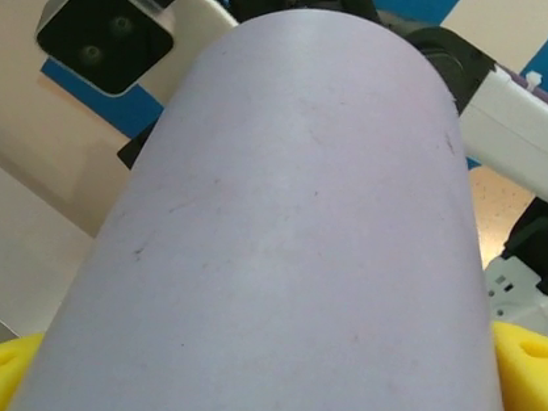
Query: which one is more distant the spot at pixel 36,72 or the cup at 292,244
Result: The spot at pixel 36,72, by depth.
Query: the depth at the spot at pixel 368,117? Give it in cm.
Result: 9.6 cm.
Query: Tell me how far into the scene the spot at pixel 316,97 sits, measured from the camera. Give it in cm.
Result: Roughly 9.7 cm from the viewpoint.
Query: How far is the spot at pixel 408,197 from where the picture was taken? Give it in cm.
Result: The camera is 8.5 cm from the spot at pixel 408,197.
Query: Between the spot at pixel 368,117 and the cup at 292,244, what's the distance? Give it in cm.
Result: approx 3.6 cm
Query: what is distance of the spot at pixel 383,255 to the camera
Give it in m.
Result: The spot at pixel 383,255 sits about 0.074 m away.
